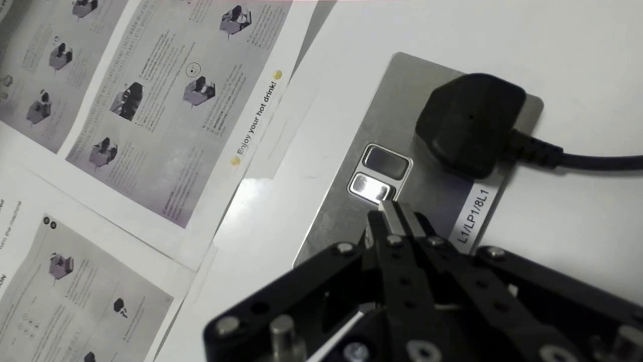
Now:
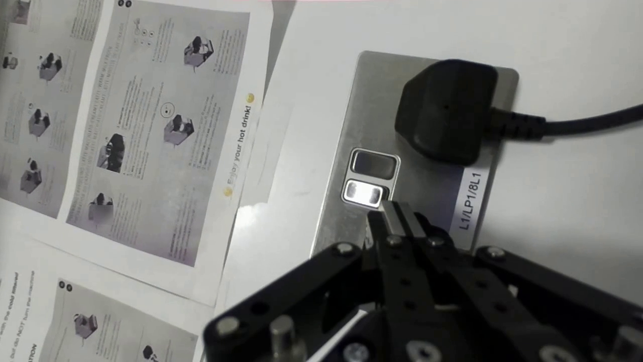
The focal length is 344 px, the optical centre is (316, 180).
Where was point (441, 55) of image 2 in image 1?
[472, 71]
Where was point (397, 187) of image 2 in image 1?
[404, 189]
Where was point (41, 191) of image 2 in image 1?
[47, 124]
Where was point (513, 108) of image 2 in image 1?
[533, 134]
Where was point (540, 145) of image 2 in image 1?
[551, 175]
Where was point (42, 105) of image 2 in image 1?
[68, 40]
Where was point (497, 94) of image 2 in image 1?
[520, 118]
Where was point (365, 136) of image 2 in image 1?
[383, 134]
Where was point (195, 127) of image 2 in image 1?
[217, 92]
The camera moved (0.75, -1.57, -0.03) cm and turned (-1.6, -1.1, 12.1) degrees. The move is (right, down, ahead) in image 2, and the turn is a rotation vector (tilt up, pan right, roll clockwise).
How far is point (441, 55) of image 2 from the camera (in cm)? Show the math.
Same point in image 1: (472, 71)
Lens distortion: small
With the camera's turn undone = (472, 71) rotated by (1.6, 1.1, -12.1) degrees = (454, 28)
Parallax in y = 28 − 55 = -27 px
Pixels from centre = 28 − 180 = -152 px
Depth = (focal length × move down − pixels from centre × move ahead) / parallax = (344 × (-1.57) − (-152) × (-0.03)) / (-27) = (-540.08 − 4.56) / (-27) = -544.64 / (-27) = 20.2 cm
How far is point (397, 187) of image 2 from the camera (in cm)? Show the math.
Same point in image 1: (404, 189)
Lens distortion: small
With the camera's turn undone = (404, 189) rotated by (1.6, 1.1, -12.1) degrees = (410, 160)
Parallax in y = 160 − 187 = -27 px
Pixels from centre = 160 − 180 = -20 px
Depth = (focal length × move down − pixels from centre × move ahead) / parallax = (344 × (-1.57) − (-20) × (-0.03)) / (-27) = (-540.08 − 0.6) / (-27) = -540.68 / (-27) = 20.0 cm
